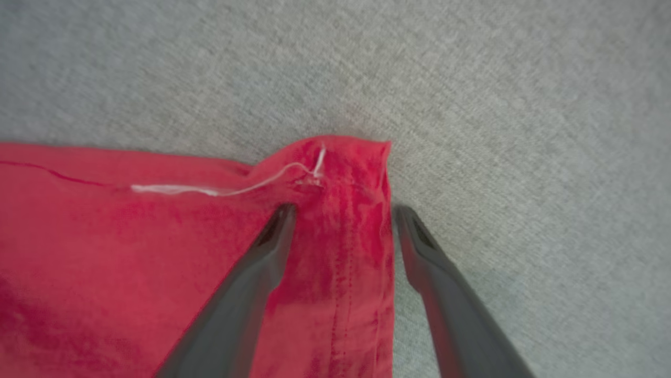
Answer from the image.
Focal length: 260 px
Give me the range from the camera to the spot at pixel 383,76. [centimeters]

Roughly 7.7 cm

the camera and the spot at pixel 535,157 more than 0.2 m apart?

No

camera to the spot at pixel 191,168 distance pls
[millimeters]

Roughly 84 mm

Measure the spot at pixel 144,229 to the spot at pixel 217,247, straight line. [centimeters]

Roughly 2.7 cm

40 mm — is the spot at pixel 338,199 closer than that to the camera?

No

